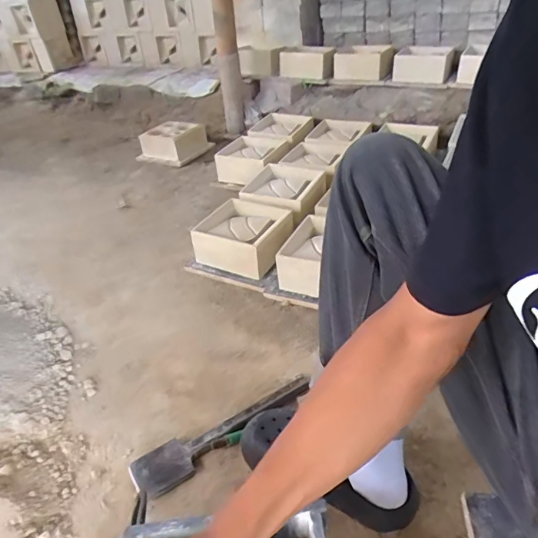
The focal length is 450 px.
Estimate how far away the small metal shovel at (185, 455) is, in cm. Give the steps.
Endpoints: (134, 485), (308, 387)
Actual size ~ 35.2 cm
Size in the image = sqrt((308 - 134)**2 + (485 - 387)**2) = 200 px
Distance = focal length * actual size / size in the image = 450 * 35.2 / 200 = 79.2 cm
